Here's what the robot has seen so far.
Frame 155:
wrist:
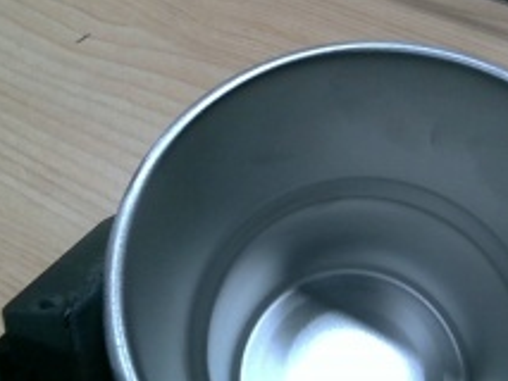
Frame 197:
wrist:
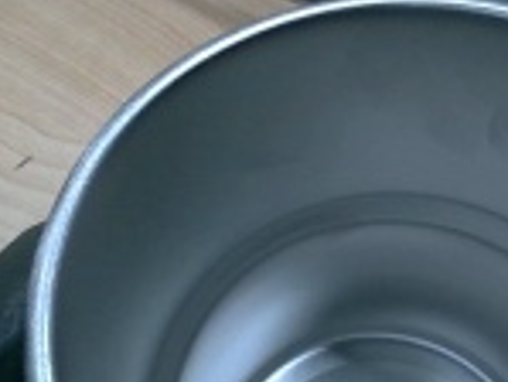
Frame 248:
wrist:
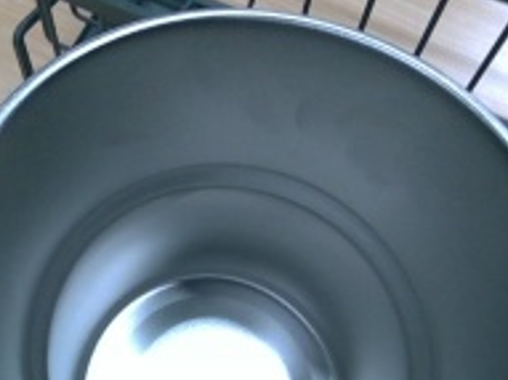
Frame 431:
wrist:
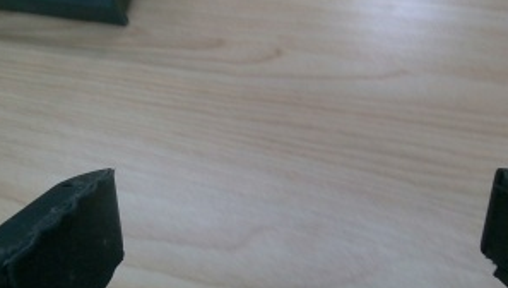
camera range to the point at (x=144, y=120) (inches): 7.3
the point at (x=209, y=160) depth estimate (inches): 6.8
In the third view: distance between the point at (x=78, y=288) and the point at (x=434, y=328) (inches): 2.3
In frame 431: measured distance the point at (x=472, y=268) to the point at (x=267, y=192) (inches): 3.4
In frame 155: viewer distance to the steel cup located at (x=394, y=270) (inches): 4.6
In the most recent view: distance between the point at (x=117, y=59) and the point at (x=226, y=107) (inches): 2.8
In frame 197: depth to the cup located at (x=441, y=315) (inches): 4.5
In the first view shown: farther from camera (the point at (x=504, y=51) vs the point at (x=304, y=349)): point at (x=504, y=51)
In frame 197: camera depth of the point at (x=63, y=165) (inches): 9.5
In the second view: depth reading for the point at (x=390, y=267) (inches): 4.3
